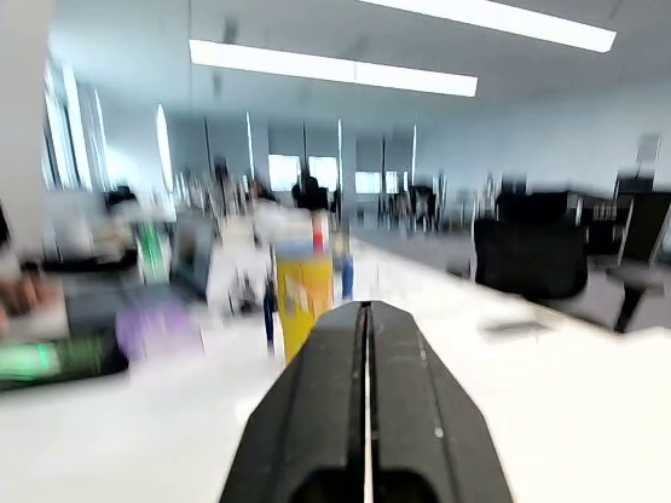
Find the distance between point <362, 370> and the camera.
Somewhere near 6.6 centimeters.
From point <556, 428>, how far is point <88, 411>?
Looks like 58.5 centimeters.
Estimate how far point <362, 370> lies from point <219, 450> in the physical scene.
Around 40.8 centimeters.
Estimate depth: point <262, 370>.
It's about 56.0 centimeters away.
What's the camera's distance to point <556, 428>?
About 40.9 centimeters from the camera.
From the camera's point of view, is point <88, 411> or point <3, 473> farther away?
Point <88, 411> is farther.
